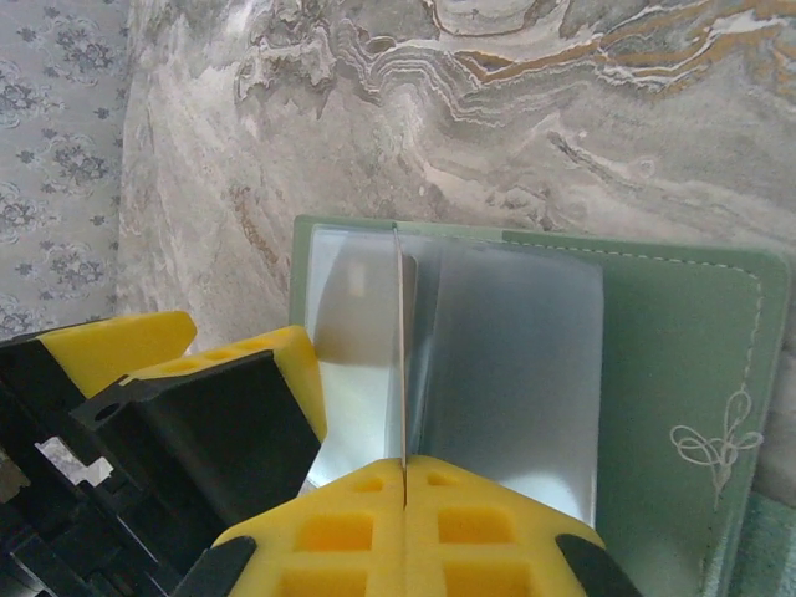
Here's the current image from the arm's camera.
Based on the wrist camera, what up or down move of the end effector aligns it with the pale green card holder at (694, 314)? In m, please. Return JSON. Use signs: + is up. -> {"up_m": 0.031}
find the forward offset of the pale green card holder at (694, 314) from the fingertips along the gripper's pointing direction
In m, please. Return JSON. -> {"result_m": 0.011}
Which way to the pale green card holder at (694, 314) from the tool tip, left or right? Return JSON. -> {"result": "right"}
